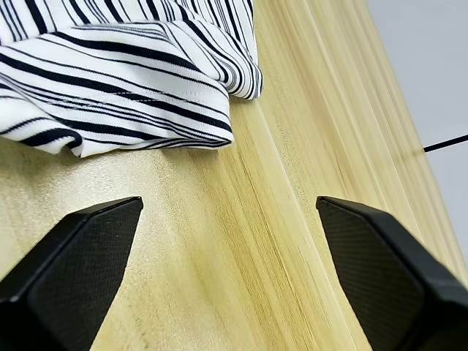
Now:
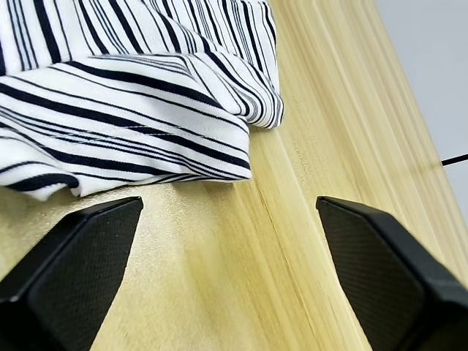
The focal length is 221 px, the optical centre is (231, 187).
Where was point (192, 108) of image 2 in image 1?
[173, 73]
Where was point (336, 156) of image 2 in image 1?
[318, 136]
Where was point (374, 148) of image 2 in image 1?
[355, 131]
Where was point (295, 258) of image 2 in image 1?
[276, 226]
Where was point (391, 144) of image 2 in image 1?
[373, 129]
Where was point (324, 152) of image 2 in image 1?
[306, 131]
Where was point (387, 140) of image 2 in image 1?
[369, 125]
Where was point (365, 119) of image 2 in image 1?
[347, 104]
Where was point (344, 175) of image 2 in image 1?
[326, 155]
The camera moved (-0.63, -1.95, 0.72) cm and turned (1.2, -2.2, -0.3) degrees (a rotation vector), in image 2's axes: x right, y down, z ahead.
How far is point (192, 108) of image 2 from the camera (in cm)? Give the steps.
Same point in image 1: (173, 73)
Lens distortion: small
With the camera's turn undone = (173, 73) rotated by (-1.2, 2.2, 0.3) degrees = (183, 80)
Disparity in y = 80 - 108 = -28 px
Pixels from centre = 80 - 187 = -107 px
Depth = (focal length * move down - pixels from centre * move ahead) / disparity = (221 * (-1.95) - (-107) * 0.72) / (-28) = (-430.95 - (-77.04)) / (-28) = -353.91 / (-28) = 12.6 cm
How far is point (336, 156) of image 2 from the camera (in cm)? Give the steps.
Same point in image 1: (318, 136)
Lens distortion: small
With the camera's turn undone = (318, 136) rotated by (-1.2, 2.2, 0.3) degrees = (328, 141)
Disparity in y = 141 - 156 = -15 px
Pixels from centre = 141 - 187 = -46 px
Depth = (focal length * move down - pixels from centre * move ahead) / disparity = (221 * (-1.95) - (-46) * 0.72) / (-15) = (-430.95 - (-33.12)) / (-15) = -397.83 / (-15) = 26.5 cm
